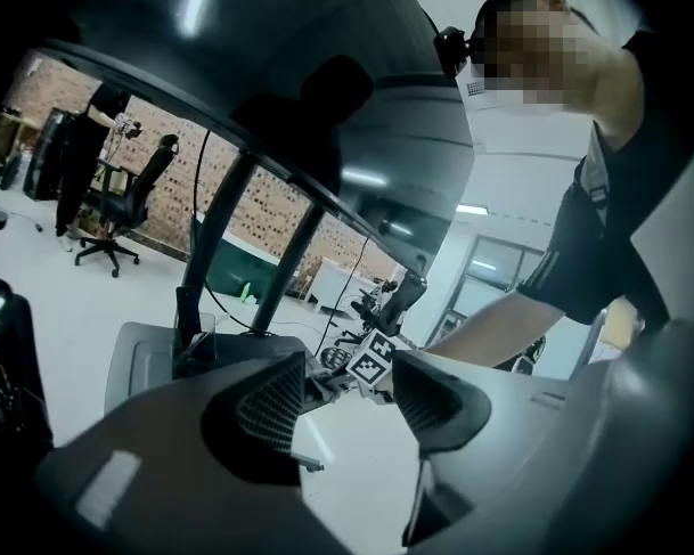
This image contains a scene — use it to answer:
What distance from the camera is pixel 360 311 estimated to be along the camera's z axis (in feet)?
6.155

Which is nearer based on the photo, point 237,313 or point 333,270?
point 237,313

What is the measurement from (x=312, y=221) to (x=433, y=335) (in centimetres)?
359.0

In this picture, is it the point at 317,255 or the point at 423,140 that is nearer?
the point at 423,140

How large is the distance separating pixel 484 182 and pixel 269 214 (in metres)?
3.132

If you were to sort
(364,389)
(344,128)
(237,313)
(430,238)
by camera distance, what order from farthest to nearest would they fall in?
(237,313) → (430,238) → (364,389) → (344,128)

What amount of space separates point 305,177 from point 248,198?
7.403ft

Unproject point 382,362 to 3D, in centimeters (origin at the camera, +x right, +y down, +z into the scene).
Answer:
(6.3, 15.5, 29.1)

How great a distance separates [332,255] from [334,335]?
138.2 cm

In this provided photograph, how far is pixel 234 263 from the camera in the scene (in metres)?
1.615

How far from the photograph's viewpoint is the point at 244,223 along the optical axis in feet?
6.615

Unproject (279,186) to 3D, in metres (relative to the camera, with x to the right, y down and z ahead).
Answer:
(-0.910, -1.220, 2.063)

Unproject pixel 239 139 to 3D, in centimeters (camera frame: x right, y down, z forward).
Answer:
(-13.5, -17.0, 15.8)

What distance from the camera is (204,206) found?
1679 mm

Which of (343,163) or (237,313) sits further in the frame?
(237,313)

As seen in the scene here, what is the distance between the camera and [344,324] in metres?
2.734

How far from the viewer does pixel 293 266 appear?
0.443 metres

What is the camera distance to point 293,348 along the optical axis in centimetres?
48.8

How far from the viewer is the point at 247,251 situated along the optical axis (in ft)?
5.452

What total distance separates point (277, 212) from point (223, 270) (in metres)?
1.072

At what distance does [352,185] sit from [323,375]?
0.427m

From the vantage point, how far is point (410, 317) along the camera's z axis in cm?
356.4

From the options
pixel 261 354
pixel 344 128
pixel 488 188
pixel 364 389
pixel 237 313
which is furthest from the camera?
pixel 488 188
